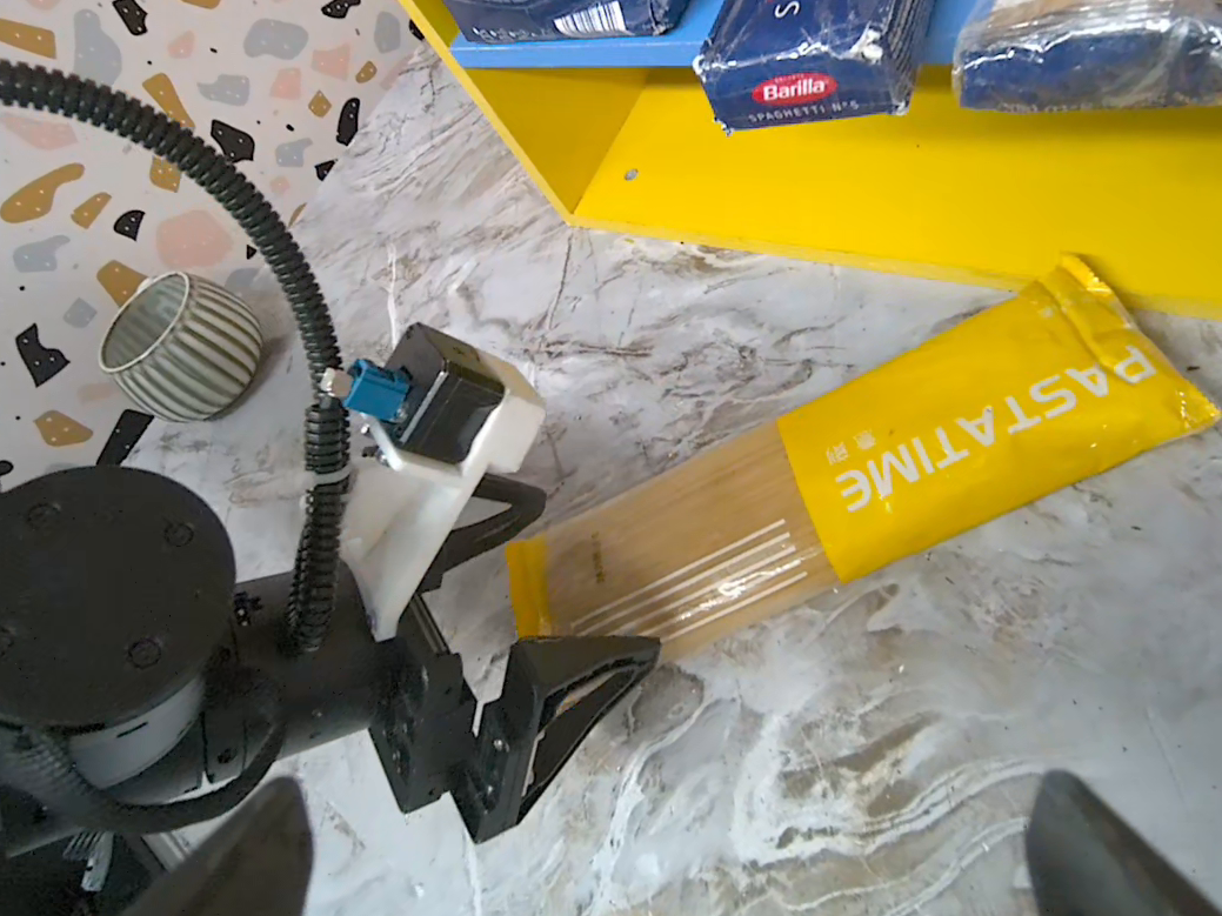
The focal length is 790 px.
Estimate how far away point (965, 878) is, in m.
0.27
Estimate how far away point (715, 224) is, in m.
0.47
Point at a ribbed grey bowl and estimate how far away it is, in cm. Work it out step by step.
Location: (181, 343)
Edges: (127, 301), (242, 399)
Size in the image = sqrt((242 - 127)**2 + (399 - 301)**2) = 151 px
Real size ~ 11.5 cm
Depth = focal length * real size / size in the image = 790 * 11.5 / 151 = 60.2 cm
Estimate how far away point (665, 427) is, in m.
0.42
